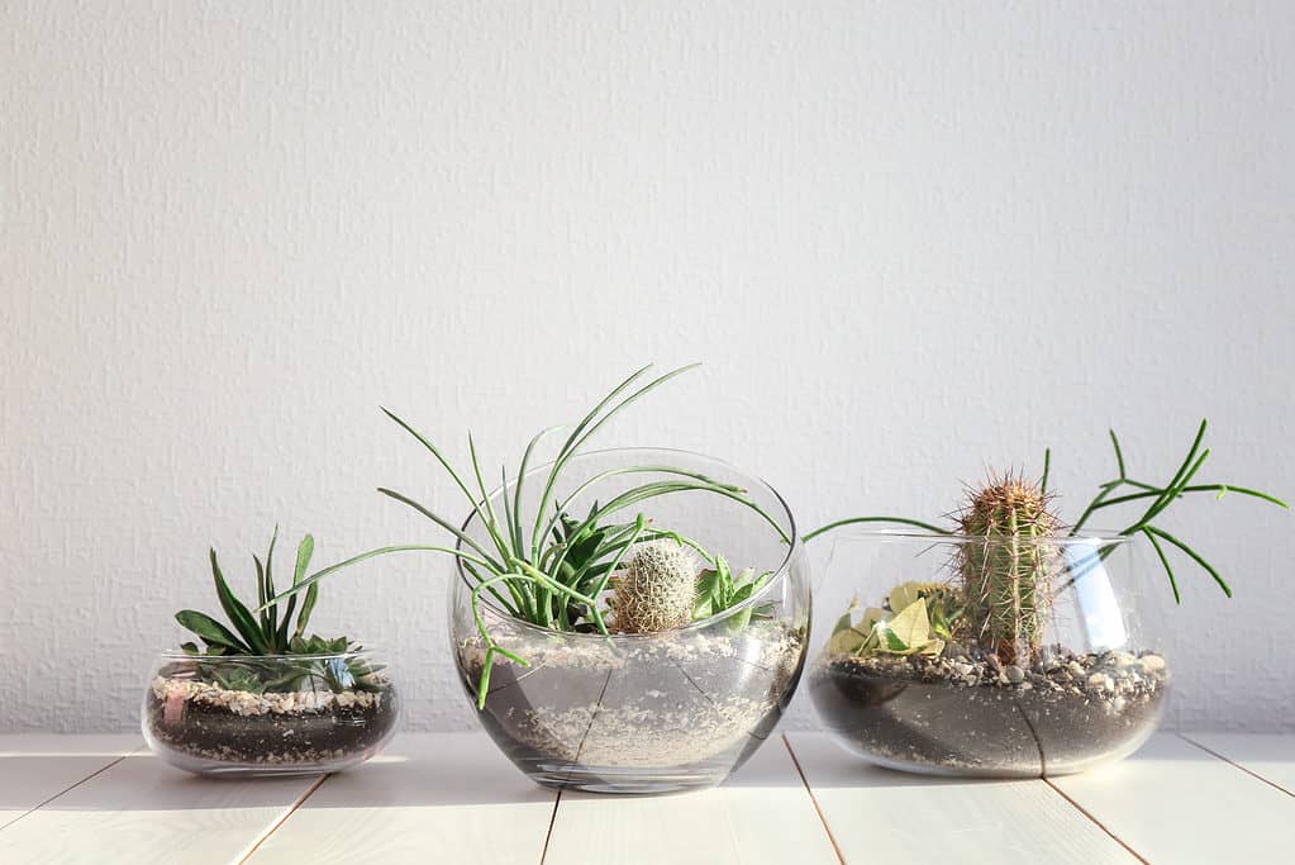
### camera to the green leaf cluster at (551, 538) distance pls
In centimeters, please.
I'd say 108.8 cm.

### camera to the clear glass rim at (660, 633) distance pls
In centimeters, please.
I'd say 98.4 cm.

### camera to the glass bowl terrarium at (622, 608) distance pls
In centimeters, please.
I'd say 100.4 cm.

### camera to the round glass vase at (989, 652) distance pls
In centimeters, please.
I'd say 102.1 cm.

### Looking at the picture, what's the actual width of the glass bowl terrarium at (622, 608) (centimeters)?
I'd estimate 19.7 cm.

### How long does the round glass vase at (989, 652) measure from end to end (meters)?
About 0.194 m.

